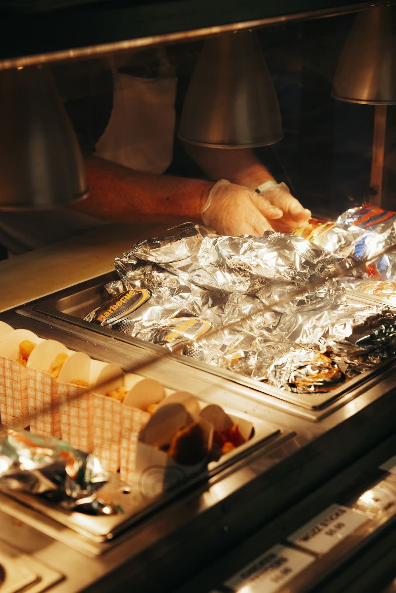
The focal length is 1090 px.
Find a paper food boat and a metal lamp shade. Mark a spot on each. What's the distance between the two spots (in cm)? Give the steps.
Paper food boat: at (114, 413), depth ~ 160.7 cm
Metal lamp shade: at (231, 96), depth ~ 180.5 cm
Difference across the image ~ 53.5 cm
Depth difference = 180.5 - 160.7 = 19.8 cm
Total distance = sqrt(difference across the image**2 + depth difference**2) = sqrt(53.5**2 + 19.8**2) = 57.0 cm
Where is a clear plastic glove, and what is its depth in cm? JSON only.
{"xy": [238, 210], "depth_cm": 221.0}
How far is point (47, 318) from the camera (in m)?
1.991
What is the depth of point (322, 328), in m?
1.946
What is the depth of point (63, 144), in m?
1.474
